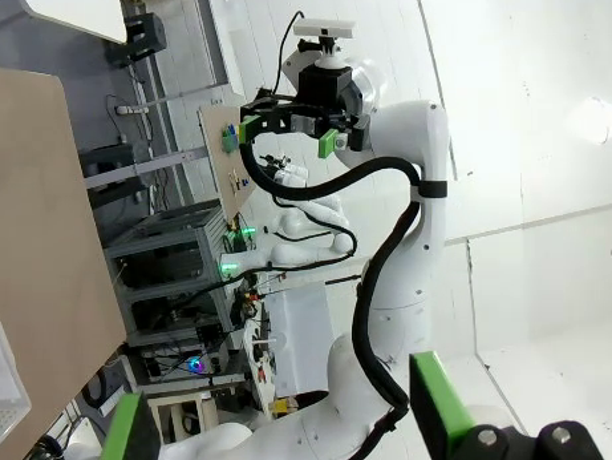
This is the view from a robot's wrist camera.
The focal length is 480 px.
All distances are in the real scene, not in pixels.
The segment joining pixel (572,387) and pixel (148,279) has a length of 362 centimetres.
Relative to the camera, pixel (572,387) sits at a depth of 368 centimetres.
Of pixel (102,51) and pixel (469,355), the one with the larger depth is pixel (469,355).
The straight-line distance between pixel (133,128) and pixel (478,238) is 319 centimetres.
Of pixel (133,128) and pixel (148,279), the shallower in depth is pixel (148,279).
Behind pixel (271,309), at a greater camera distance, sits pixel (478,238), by 167 centimetres.
